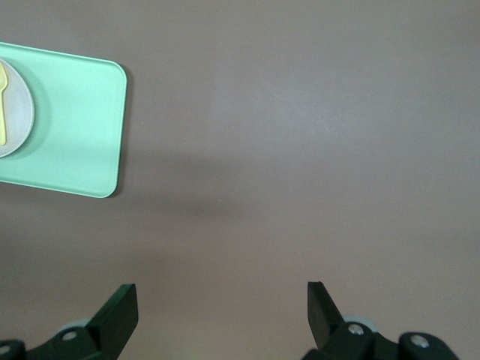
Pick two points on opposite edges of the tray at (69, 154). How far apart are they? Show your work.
Actual span ≈ 26.6 cm
Opposite edges: (50, 189), (65, 54)
Span in the image = sqrt((65 - 50)^2 + (189 - 54)^2) = 136 px
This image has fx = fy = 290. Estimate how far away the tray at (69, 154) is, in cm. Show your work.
Depth = focal length * actual span / span in the image = 290 * 26.6 / 136 = 56.7 cm
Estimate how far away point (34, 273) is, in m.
0.622
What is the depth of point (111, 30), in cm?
53.5
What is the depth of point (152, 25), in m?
0.531
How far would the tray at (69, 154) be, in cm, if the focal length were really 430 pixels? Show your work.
Depth = focal length * actual span / span in the image = 430 * 26.6 / 136 = 84.1 cm
